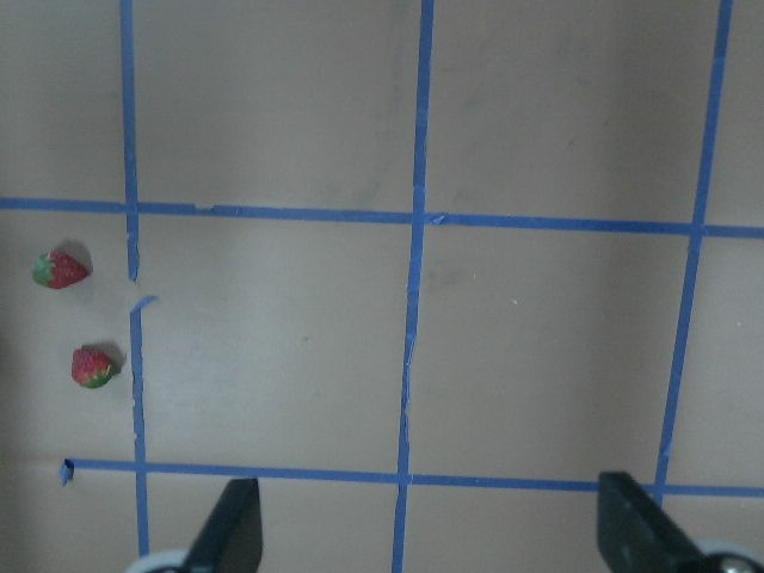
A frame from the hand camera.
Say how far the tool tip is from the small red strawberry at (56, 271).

Approximately 41.4 centimetres.

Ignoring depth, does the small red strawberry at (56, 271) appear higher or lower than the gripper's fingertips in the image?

Higher.

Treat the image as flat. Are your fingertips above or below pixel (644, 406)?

Below.

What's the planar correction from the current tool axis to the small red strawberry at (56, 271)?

28.5 centimetres to the left, 4.1 centimetres up.

